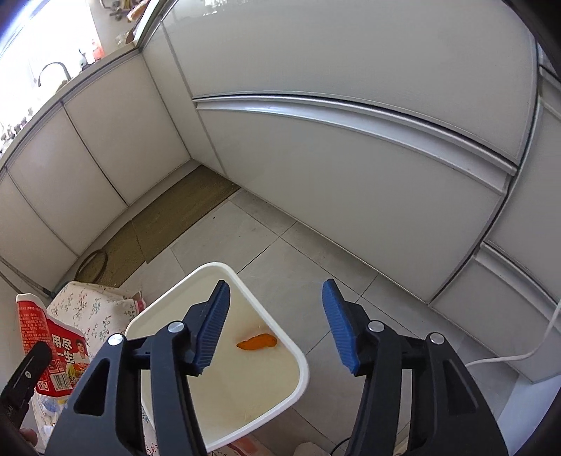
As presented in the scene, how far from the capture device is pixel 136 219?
931 millimetres

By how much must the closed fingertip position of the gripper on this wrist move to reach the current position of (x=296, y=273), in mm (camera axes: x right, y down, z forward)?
(51, 73, 431)

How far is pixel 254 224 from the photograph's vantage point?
2.327 feet

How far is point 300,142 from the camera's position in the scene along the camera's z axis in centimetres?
34.0

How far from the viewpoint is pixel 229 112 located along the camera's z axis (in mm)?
435

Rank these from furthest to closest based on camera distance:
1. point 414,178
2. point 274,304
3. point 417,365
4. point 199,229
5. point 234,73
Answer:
point 199,229 > point 274,304 > point 234,73 > point 414,178 > point 417,365

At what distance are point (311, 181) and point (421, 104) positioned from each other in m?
0.260

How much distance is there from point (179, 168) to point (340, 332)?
3.649 feet

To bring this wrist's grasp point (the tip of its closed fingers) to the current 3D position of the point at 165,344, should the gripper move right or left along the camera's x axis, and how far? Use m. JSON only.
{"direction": "left", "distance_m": 0.040}

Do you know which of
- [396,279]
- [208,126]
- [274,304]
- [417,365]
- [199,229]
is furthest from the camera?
[199,229]

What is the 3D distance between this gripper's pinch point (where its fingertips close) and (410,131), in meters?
0.213

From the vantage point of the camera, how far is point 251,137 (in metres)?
0.445

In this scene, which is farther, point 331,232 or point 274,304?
point 274,304

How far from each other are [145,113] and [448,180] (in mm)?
1048

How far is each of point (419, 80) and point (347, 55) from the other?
8.5 centimetres

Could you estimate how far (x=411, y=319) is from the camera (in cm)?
40.0

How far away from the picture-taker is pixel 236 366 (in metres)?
0.382

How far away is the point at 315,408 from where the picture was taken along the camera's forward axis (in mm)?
334

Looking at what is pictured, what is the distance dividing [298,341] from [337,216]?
0.288 meters

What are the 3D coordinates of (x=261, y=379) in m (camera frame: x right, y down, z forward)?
(-0.031, 0.301, 0.367)

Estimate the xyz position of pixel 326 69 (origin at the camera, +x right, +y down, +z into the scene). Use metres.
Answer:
(0.060, -0.197, 0.202)

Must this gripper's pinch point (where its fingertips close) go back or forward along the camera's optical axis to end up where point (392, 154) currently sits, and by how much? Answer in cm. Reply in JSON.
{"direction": "forward", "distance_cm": 9.1}

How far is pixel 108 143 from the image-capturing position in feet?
2.177

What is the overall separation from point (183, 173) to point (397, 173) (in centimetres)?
104.2

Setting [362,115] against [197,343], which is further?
[362,115]

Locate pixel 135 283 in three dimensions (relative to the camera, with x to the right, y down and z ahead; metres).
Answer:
(-0.529, 0.193, 0.668)

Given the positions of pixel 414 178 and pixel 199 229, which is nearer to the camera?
pixel 414 178
